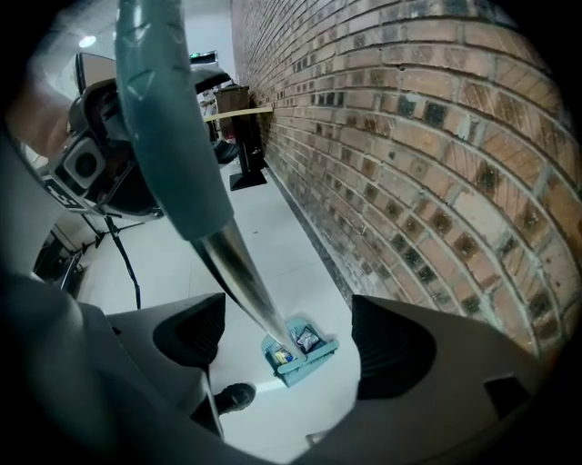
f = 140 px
Of pixel [235, 179] and pixel [243, 204], the one nearer the lens is pixel [243, 204].
In this image, the depth of pixel [285, 178] is roughly 1.072 m.
The camera is separated from pixel [341, 110] by 0.335 m.
The distance from the camera to pixel [302, 125] is 0.586 m.
The z-distance from the camera to pixel [294, 153] is 0.776 m.
The depth of pixel [195, 273] is 0.724 m.
Straight-line distance, pixel [341, 110] to pixel [235, 179]: 1.383 m.
